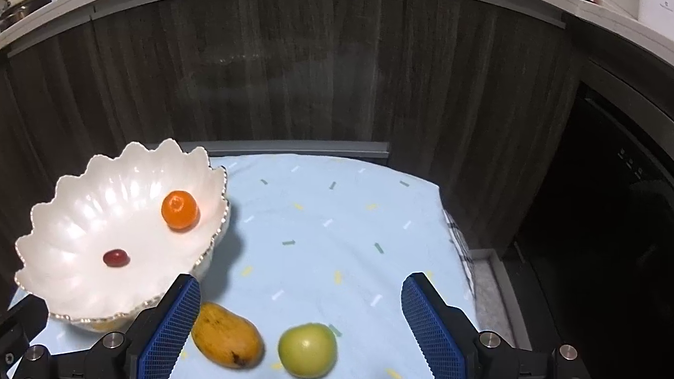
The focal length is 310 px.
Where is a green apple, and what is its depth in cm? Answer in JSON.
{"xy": [308, 349], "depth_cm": 20.9}
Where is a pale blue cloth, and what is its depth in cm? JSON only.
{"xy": [321, 224], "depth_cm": 36.1}
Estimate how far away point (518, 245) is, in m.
0.658
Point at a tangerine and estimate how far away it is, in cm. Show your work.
Pixel: (180, 209)
Edge pixels: (170, 192), (190, 230)
Apparent size = sqrt((190 - 170)^2 + (230 - 192)^2) = 43 px
True size ≈ 5.1 cm
Distance = focal length * true size / apparent size = 310 * 5.1 / 43 = 36.8 cm
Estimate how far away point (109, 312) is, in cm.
25.6
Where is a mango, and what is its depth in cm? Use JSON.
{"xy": [226, 336], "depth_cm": 22.5}
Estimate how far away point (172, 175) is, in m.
0.391
